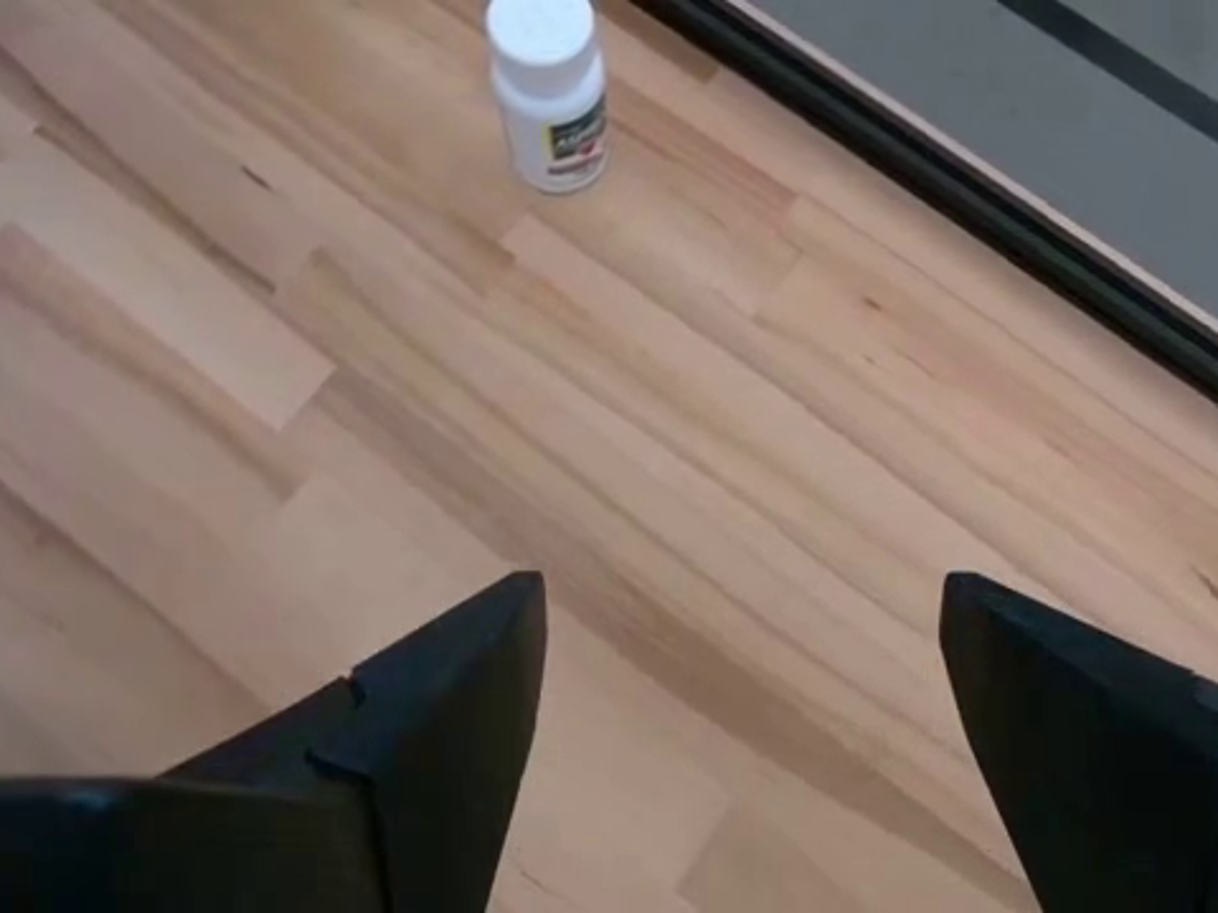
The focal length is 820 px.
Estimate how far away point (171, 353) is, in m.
0.392
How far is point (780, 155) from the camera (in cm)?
43.4
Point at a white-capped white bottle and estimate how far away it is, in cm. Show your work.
Location: (549, 87)
Endpoints: (500, 99), (603, 89)
Span in pixels = √((603 − 500)² + (99 − 89)²) = 103 px
Actual span ≈ 4.6 cm
Depth = focal length × actual span ÷ span in pixels = 820 × 4.6 ÷ 103 = 36.6 cm
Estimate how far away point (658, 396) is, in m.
0.400
